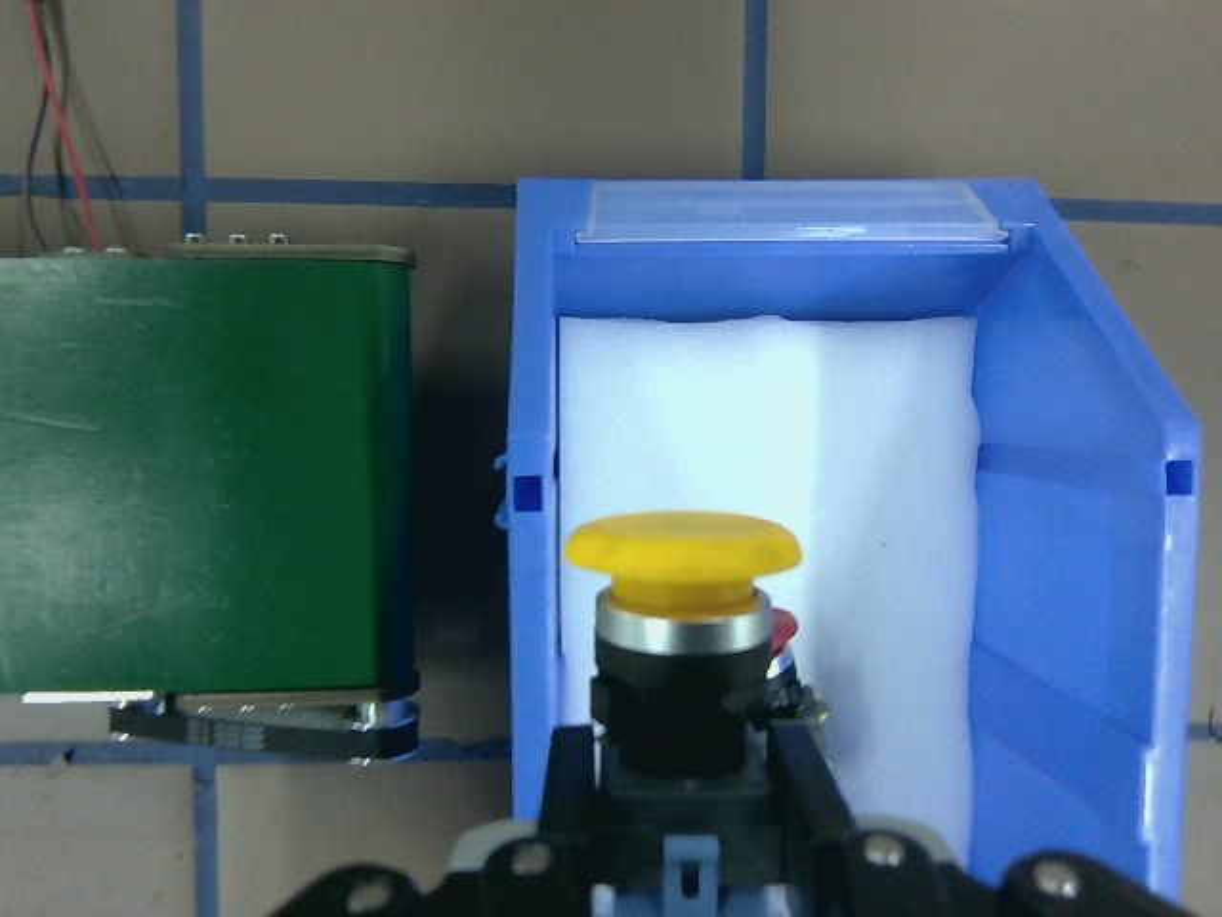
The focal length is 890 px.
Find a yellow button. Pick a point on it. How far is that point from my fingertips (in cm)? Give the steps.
Where the fingertips would meet: pixel (680, 778), depth ≈ 16.0 cm
Yellow button: pixel (676, 564), depth ≈ 14.6 cm
Ahead = object depth − fingertip depth = 14.6 − 16.0 = -1.4 cm
Right of the fingertips ≈ -0.2 cm
Down from the fingertips ≈ -4.0 cm
Distance = √(ahead² + right² + down²) = √((-1.4)² + (-0.2)² + (-4.0)²) = 4.2 cm
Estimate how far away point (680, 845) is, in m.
0.134
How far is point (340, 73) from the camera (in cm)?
37.1
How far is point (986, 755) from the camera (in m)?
0.363
